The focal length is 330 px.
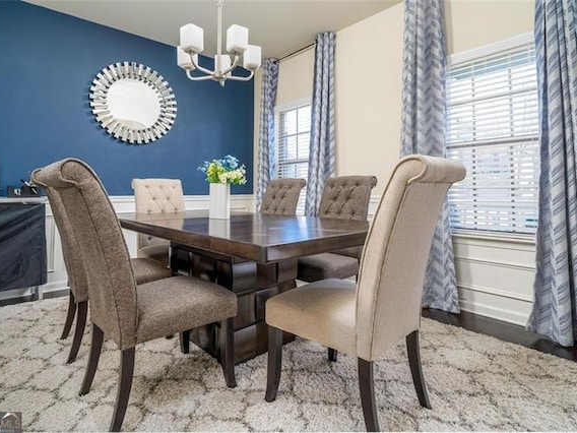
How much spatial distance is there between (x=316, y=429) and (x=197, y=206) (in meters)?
3.34

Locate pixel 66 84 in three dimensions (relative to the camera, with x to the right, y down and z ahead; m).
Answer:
(-2.21, -1.31, 3.25)

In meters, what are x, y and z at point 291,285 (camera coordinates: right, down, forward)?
(0.01, 0.42, 2.02)

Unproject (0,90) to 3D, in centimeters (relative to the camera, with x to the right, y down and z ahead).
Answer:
(-257, -112, 292)

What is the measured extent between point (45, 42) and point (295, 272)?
3.30m

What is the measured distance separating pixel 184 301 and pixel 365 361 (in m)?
0.74

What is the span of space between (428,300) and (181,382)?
204 centimetres

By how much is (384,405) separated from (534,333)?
149 centimetres

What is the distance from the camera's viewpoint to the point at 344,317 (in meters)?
1.18

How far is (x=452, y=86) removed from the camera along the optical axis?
2.79 metres

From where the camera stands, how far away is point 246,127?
469 centimetres

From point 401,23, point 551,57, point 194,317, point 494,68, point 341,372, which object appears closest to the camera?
point 194,317

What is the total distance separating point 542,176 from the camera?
2187 mm

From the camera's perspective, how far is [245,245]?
45.8 inches

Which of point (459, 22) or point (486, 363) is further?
point (459, 22)

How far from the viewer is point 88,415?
133 cm

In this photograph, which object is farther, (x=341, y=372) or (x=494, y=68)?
(x=494, y=68)

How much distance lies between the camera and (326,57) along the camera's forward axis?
363 centimetres

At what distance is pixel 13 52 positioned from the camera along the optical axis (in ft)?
9.73

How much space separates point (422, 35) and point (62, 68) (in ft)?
11.0

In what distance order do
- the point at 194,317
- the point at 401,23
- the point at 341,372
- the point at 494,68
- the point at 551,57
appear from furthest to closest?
1. the point at 401,23
2. the point at 494,68
3. the point at 551,57
4. the point at 341,372
5. the point at 194,317

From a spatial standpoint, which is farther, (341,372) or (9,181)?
(9,181)

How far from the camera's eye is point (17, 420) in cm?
127
